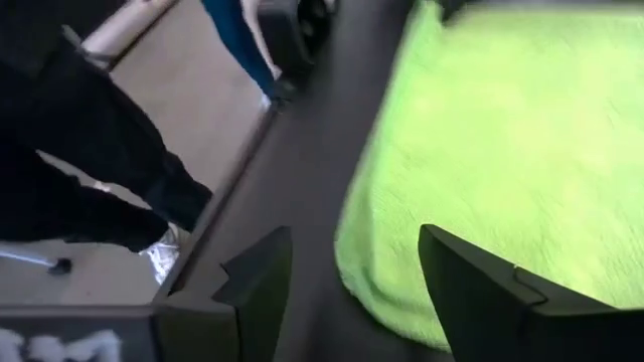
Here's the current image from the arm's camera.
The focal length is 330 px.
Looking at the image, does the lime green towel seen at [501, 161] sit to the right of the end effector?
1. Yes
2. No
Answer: 1
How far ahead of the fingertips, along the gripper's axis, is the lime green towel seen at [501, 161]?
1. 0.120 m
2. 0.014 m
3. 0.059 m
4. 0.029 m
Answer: 3
